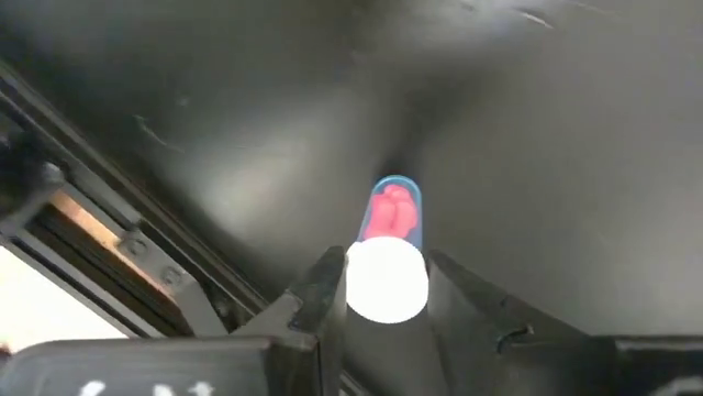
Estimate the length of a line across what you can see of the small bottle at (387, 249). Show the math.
Actual span ≈ 2.1 cm
Edges: (349, 249), (421, 249)
Apparent span = 421 − 349 = 72 px
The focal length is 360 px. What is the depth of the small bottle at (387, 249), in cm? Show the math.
Depth = focal length × actual span / apparent span = 360 × 2.1 / 72 = 10.5 cm
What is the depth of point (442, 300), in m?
0.085
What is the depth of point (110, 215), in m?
0.171
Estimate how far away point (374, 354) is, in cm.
23.0
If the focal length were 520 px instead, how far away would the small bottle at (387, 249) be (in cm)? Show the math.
Depth = focal length × actual span / apparent span = 520 × 2.1 / 72 = 15.2 cm
